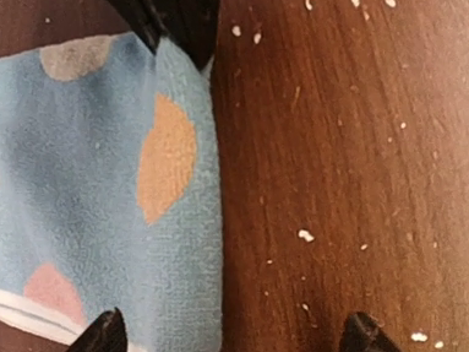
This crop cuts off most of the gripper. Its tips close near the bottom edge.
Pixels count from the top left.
Operator: Relative to where the hand is now, is the towel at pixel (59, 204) left or right?
Robot: Left.
Operator: Along the tool's pointing axis, how far past the tip is the towel? A rough figure will do.
Robot: About 7 cm.
